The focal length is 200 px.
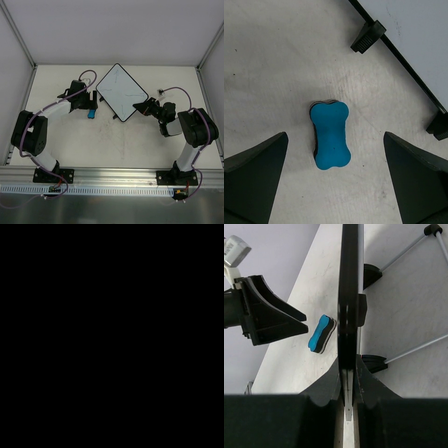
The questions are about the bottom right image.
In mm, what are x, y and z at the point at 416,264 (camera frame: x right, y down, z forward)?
(103, -92, 253)

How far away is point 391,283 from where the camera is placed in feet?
0.929

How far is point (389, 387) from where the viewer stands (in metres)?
0.227

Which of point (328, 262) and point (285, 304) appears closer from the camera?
point (285, 304)

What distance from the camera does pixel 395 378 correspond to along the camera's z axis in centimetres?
22.4

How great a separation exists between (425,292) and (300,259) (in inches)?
25.93

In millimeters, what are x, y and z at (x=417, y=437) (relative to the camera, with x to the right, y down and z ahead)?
(12, 15, 28)

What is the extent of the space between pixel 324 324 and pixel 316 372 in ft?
0.307

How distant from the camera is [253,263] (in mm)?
727

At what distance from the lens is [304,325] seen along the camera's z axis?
0.341 metres

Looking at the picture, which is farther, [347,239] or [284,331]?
[284,331]

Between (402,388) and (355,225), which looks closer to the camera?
(355,225)

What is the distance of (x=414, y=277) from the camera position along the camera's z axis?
9.80 inches

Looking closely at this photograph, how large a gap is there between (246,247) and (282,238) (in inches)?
19.27

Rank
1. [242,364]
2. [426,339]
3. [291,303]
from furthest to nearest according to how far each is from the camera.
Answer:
[242,364] > [291,303] > [426,339]

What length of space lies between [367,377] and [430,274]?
0.184m

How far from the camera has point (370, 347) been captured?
0.903 ft

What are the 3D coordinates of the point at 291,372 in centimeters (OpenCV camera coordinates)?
(-10.7, 8.7, 49.6)

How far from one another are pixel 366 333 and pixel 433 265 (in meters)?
0.123

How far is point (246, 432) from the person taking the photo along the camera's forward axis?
3.1cm

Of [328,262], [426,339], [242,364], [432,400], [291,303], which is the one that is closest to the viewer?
[432,400]

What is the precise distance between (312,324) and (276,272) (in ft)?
1.246

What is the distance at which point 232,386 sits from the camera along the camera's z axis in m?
0.796
